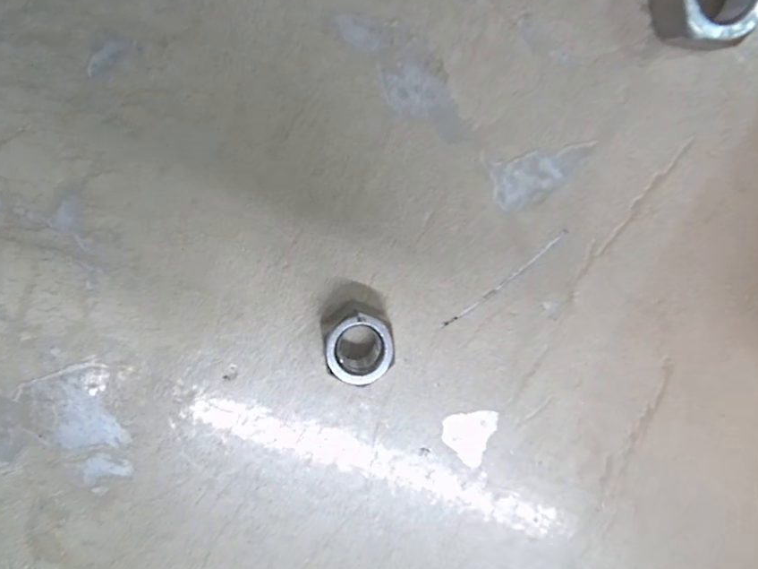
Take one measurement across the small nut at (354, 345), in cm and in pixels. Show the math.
Physical size ≈ 1.8 cm
Edge pixels: (325, 345), (393, 345)
Size in the image = 393 - 325 = 68 px
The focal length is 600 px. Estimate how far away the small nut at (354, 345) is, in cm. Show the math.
Distance = focal length × physical size / size in the image = 600 × 1.8 / 68 = 15.9 cm
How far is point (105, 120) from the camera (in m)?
0.144
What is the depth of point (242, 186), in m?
0.151
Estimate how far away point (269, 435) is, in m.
0.171
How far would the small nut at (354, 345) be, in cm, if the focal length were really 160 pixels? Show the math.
Distance = focal length × physical size / size in the image = 160 × 1.8 / 68 = 4.2 cm
